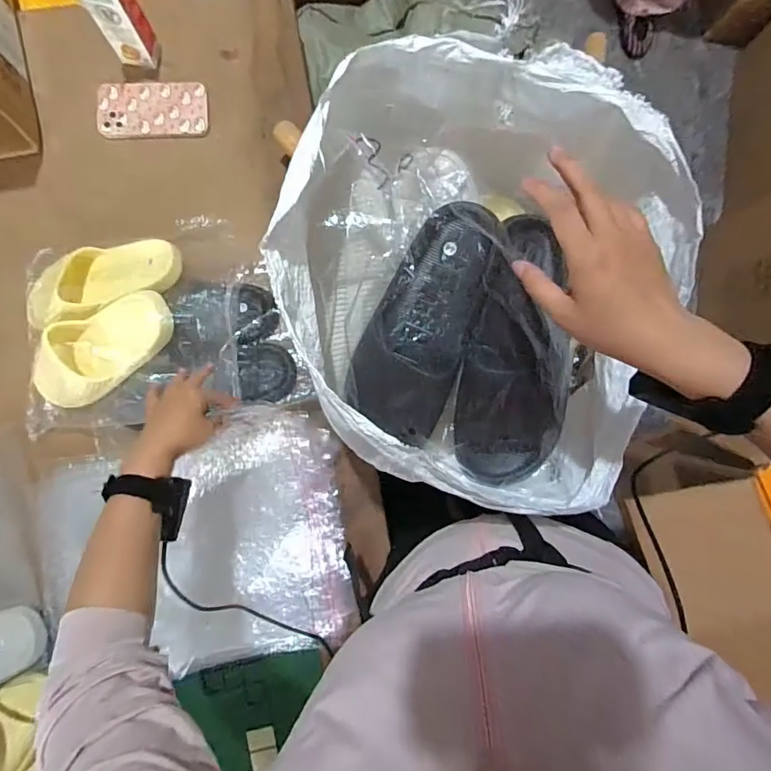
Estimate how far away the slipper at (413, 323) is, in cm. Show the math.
Edges: (477, 203), (378, 428)
Physical span parallel to the image plane ≈ 24.9 cm
Apparent span = √((477 - 378)² + (428 - 203)²) = 246 px
Focal length ≈ 470 px
Distance = focal length × physical span / apparent span = 470 × 24.9 / 246 = 47.6 cm
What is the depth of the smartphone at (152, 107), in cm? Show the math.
Edges: (96, 112), (208, 108)
Physical span parallel to the image plane ≈ 17.0 cm
Apparent span = √((208 - 96)² + (112 - 108)²) = 112 px
Distance = focal length × physical span / apparent span = 470 × 17.0 / 112 = 71.3 cm
